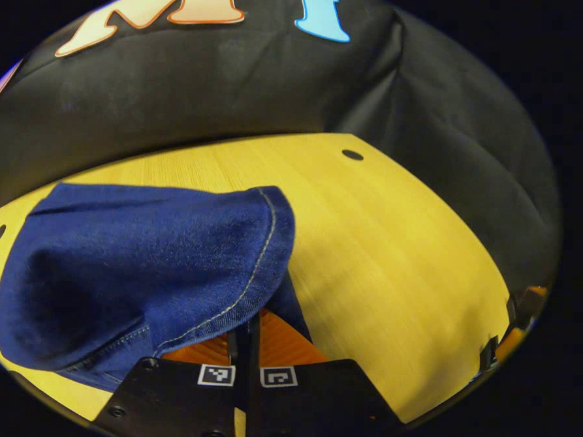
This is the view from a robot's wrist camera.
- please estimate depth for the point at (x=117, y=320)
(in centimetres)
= 10.8
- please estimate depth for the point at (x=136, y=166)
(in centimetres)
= 29.6
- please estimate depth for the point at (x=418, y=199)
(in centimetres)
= 40.4
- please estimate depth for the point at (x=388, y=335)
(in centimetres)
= 18.5
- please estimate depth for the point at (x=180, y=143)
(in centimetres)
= 34.9
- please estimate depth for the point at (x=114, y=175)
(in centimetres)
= 27.0
